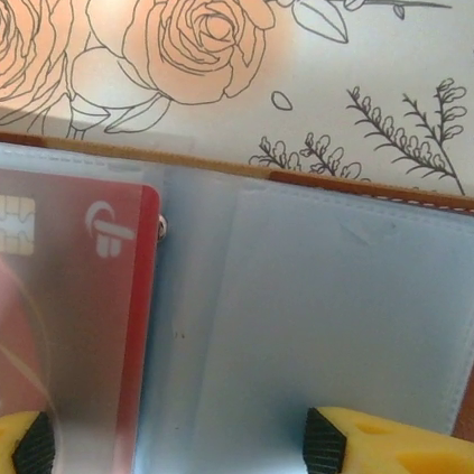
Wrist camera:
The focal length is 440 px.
### For a person standing where the camera is and facing the same way, which hand, left or right, is nearer to the open card holder near <351, 309>?
right

### If the photo were mistakenly rotated 180 degrees and then flipped top-to-bottom, which side of centre would the open card holder near <351, 309> be on, left or right?
left

### Would you need to subtract from the small central rivet near <163, 224>'s x-coordinate to reach the centre's x?
no

